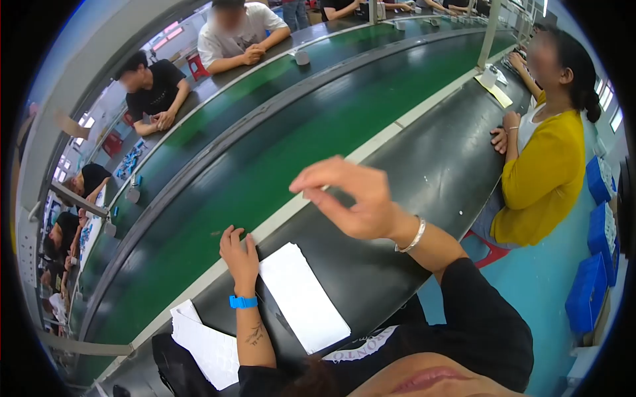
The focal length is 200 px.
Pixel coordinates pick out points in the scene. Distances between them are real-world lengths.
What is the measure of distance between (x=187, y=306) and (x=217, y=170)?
40.5 centimetres

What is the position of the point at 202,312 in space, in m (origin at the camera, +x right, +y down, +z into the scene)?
(-0.294, 0.261, 0.388)

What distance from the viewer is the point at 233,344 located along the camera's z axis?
355 mm

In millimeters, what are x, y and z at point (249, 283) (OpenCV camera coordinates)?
(-146, 154, 366)

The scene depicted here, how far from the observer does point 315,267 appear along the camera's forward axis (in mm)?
404

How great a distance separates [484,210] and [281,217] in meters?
0.661

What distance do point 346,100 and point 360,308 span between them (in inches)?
22.15

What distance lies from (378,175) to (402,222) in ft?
0.287

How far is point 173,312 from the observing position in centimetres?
38.7

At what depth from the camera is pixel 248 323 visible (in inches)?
13.14

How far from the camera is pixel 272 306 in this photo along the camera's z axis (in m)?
0.391

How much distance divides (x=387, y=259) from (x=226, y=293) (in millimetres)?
359

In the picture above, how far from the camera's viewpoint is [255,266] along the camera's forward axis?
0.394 metres

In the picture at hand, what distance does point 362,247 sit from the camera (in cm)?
39.7

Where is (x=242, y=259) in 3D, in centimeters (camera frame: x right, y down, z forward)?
(-16.0, 10.9, 38.0)

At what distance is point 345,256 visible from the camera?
39.7 cm

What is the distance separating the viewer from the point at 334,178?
16.1cm
